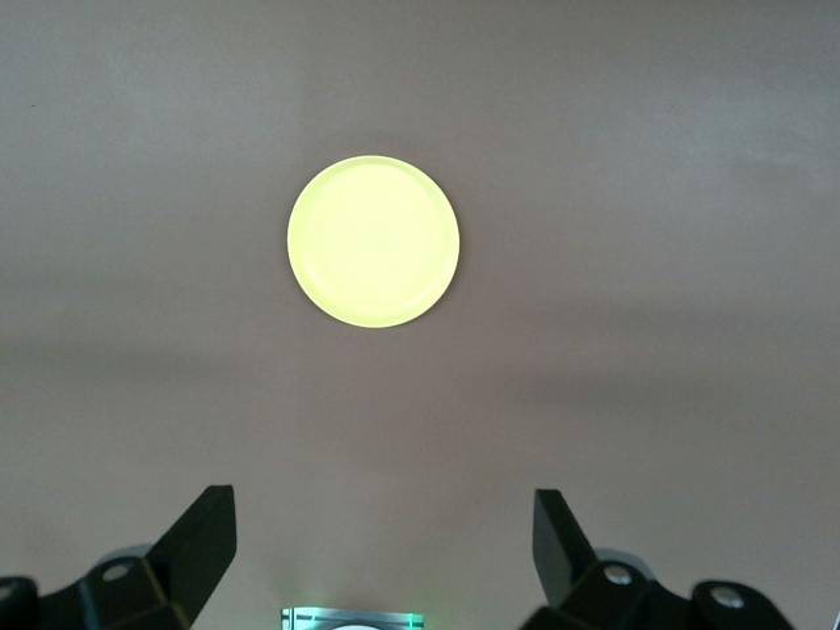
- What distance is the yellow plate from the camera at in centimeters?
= 55.9
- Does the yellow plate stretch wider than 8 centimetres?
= yes
